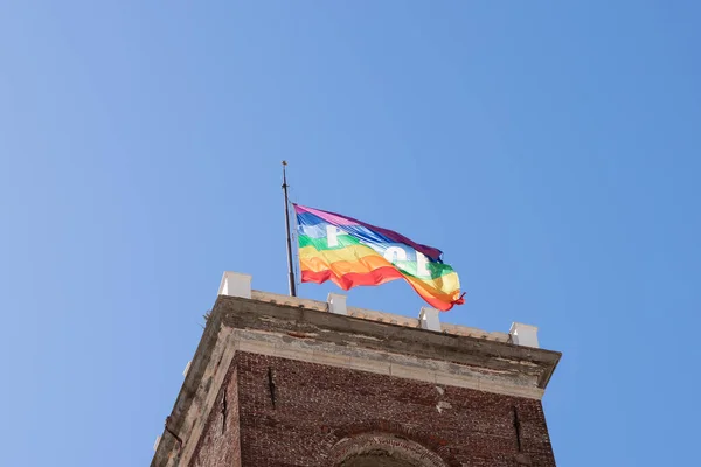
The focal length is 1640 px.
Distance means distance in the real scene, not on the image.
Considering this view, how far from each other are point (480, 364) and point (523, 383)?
44.0 inches

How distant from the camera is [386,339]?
1454 inches

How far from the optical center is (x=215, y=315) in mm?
35938

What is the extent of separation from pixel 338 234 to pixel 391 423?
20.0 feet

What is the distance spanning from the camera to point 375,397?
35.9m

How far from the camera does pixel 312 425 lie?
1368 inches

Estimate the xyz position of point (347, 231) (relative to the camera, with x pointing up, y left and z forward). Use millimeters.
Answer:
(43, 71, 40094)

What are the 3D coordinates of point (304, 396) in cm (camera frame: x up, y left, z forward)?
(-349, 99, 3525)

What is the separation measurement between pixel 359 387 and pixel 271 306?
2610 mm

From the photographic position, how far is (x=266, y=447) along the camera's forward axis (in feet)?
111

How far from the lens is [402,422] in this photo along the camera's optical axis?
117 ft

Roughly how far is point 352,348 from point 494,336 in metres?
3.83

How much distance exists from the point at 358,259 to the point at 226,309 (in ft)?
15.6

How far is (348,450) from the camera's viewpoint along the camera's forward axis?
34688 millimetres

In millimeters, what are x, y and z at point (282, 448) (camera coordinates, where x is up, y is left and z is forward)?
(-4461, 1415, 34031)

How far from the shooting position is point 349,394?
117 ft

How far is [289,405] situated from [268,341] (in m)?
1.66

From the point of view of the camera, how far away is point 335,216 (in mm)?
40562
